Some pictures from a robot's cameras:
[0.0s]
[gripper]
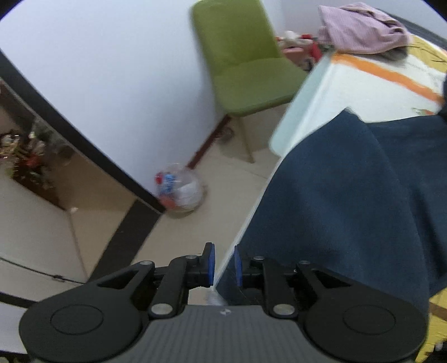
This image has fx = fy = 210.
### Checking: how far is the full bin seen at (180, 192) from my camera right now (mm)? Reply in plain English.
The full bin seen at (180, 192) is at a depth of 1099 mm.

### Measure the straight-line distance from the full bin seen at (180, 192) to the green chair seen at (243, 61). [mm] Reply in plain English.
The 3D distance between the full bin seen at (180, 192) and the green chair seen at (243, 61) comes to 816 mm.

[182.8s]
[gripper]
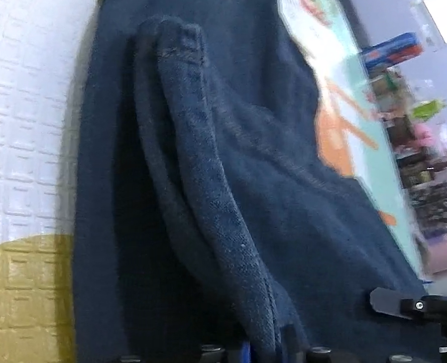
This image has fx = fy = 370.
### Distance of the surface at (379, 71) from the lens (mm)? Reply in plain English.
Along the camera's viewing axis, the surface at (379, 71) is 837 mm out.

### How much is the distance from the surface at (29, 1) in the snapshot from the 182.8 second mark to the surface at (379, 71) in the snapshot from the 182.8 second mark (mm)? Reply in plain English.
Straight-line distance, the surface at (29, 1) in the snapshot from the 182.8 second mark to the surface at (379, 71) in the snapshot from the 182.8 second mark: 825 mm.

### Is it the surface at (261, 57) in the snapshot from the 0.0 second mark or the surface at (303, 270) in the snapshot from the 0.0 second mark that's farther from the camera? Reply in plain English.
When the surface at (261, 57) in the snapshot from the 0.0 second mark and the surface at (303, 270) in the snapshot from the 0.0 second mark are compared by camera distance, the farther is the surface at (261, 57) in the snapshot from the 0.0 second mark.

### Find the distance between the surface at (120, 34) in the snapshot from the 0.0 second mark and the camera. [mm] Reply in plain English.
The surface at (120, 34) in the snapshot from the 0.0 second mark has a depth from the camera of 597 mm.

